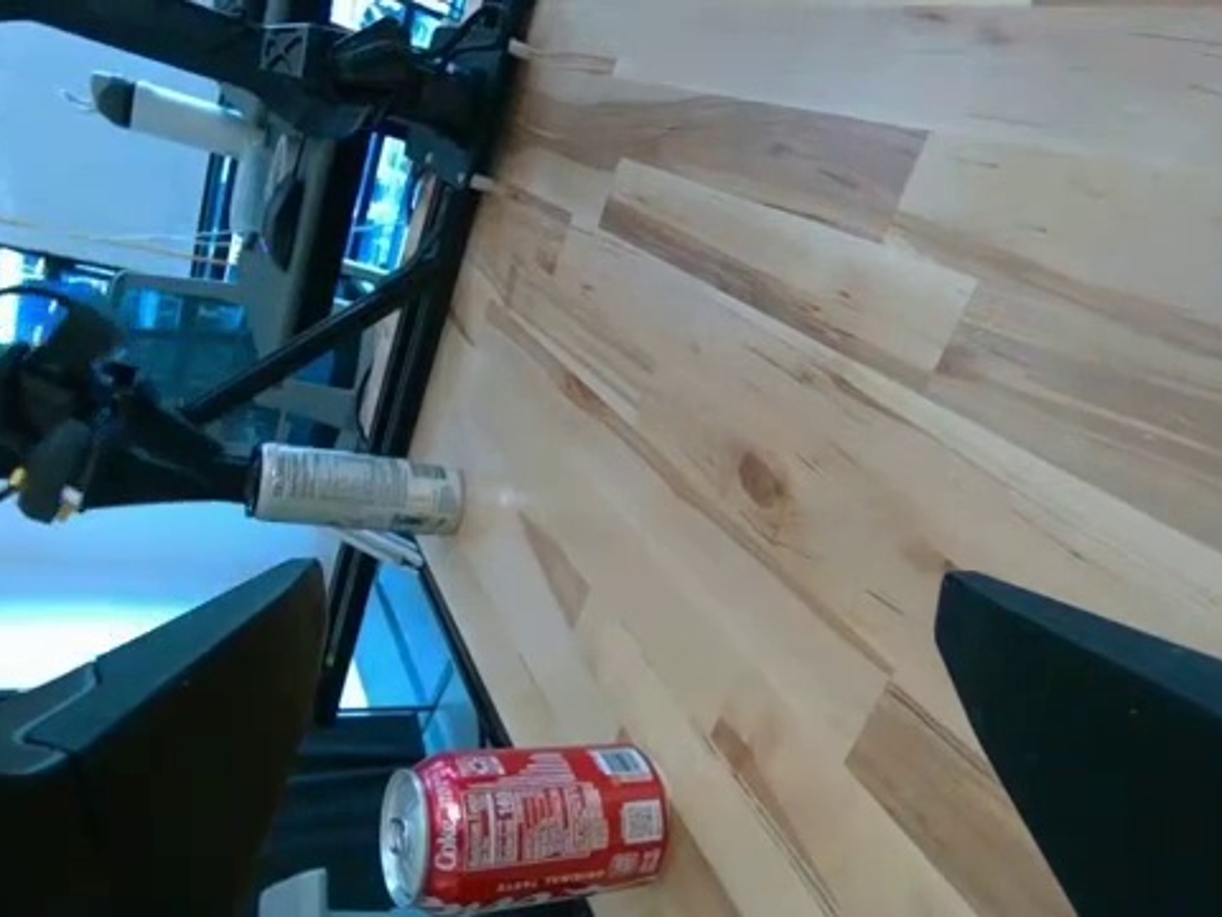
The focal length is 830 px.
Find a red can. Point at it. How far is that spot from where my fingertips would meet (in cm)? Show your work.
Where the fingertips would meet: pixel (649, 601), depth ≈ 10.9 cm
Red can: pixel (520, 821), depth ≈ 34.8 cm
Forward = object depth - fingertip depth = 34.8 - 10.9 = 23.9 cm
Right of the fingertips ≈ -3.1 cm
Down from the fingertips ≈ 13.5 cm
Distance = √(forward² + right² + down²) = √(23.9² + (-3.1)² + 13.5²) = 27.6 cm
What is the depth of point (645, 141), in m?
0.487
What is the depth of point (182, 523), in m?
3.309
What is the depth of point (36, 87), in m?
2.316
